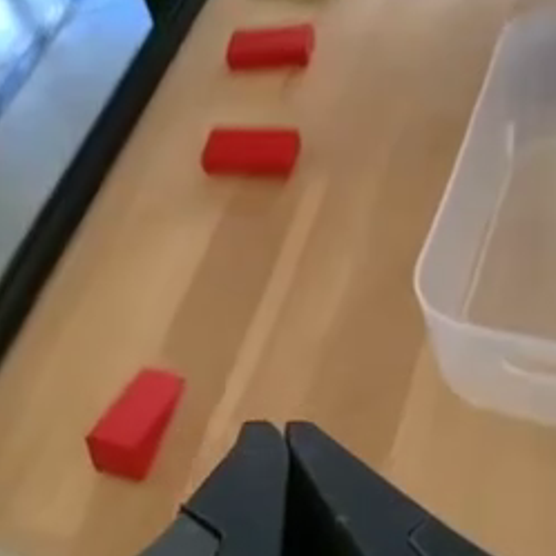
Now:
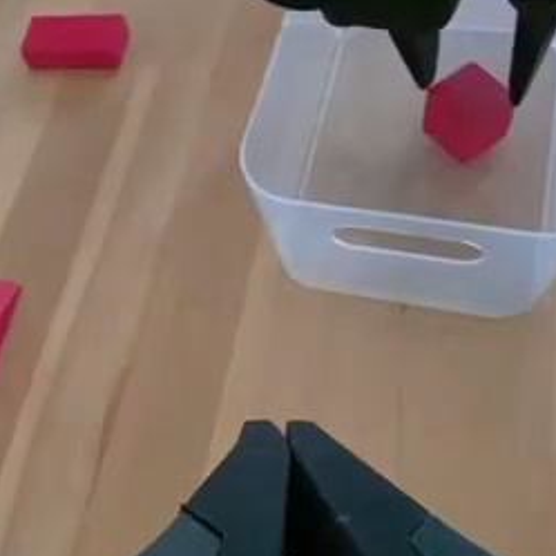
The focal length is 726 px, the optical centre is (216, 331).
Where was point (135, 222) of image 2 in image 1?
[298, 326]
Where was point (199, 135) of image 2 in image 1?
[365, 245]
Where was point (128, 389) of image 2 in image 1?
hidden
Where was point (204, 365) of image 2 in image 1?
hidden
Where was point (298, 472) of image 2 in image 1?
on the gripper
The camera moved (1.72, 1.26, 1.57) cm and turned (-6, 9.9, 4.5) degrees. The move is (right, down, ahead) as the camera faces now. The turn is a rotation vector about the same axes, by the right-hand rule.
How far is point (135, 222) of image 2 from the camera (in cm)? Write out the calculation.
Same point in image 1: (298, 326)
Lens distortion: small
Without the rotation = (298, 326) rotated by (6, -9.9, -4.5) degrees = (169, 248)
Disparity in x = 169 - 135 = 34 px
Pixels from centre = 169 - 216 = -47 px
Depth = (focal length * move right - pixels from centre * move ahead) / disparity = (726 * 1.72 - (-47) * 1.57) / 34 = (1248.72 - (-73.79)) / 34 = 1322.51 / 34 = 38.9 cm
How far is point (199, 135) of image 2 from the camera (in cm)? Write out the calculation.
Same point in image 1: (365, 245)
Lens distortion: small
Without the rotation = (365, 245) rotated by (6, -9.9, -4.5) degrees = (229, 162)
Disparity in x = 229 - 199 = 30 px
Pixels from centre = 229 - 216 = 13 px
Depth = (focal length * move right - pixels from centre * move ahead) / disparity = (726 * 1.72 - 13 * 1.57) / 30 = (1248.72 - 20.41) / 30 = 1228.31 / 30 = 40.9 cm
